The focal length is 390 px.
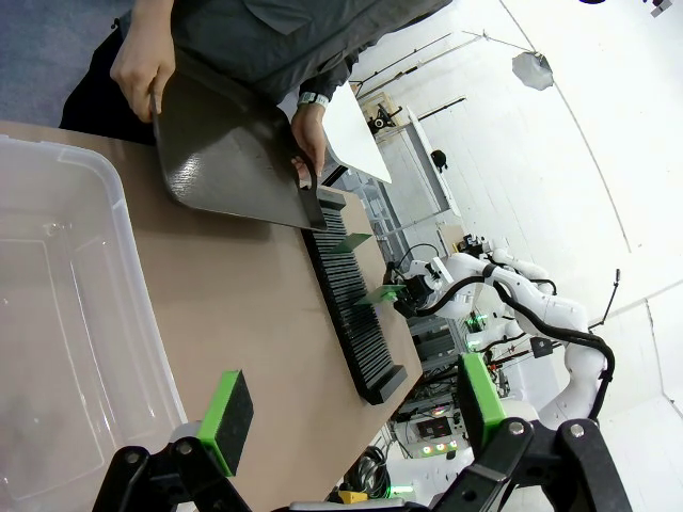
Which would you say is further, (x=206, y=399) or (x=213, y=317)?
(x=213, y=317)

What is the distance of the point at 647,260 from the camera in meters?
2.701

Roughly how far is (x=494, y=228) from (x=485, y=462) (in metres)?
3.474

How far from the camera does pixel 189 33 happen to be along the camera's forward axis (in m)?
0.501

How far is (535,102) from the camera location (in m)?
3.028

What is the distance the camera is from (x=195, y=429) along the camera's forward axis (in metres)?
0.111

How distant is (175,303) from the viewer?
1.487 ft

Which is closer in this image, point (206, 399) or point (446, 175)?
point (206, 399)

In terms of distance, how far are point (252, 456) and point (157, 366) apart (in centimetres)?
23.2

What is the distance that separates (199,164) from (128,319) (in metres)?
0.279

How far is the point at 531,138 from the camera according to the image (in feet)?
10.079

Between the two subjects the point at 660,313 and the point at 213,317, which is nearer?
the point at 213,317

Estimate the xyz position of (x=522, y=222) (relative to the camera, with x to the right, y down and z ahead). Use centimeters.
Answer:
(160.5, -34.9, 316.7)

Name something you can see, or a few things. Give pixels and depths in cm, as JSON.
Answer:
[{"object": "box", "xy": [53, 321], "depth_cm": 30.1}]

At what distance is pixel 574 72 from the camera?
9.302 feet

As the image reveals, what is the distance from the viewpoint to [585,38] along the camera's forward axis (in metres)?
2.745

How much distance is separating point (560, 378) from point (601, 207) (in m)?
1.534

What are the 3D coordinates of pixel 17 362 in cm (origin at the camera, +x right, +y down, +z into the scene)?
(-29.1, 9.0, 25.2)
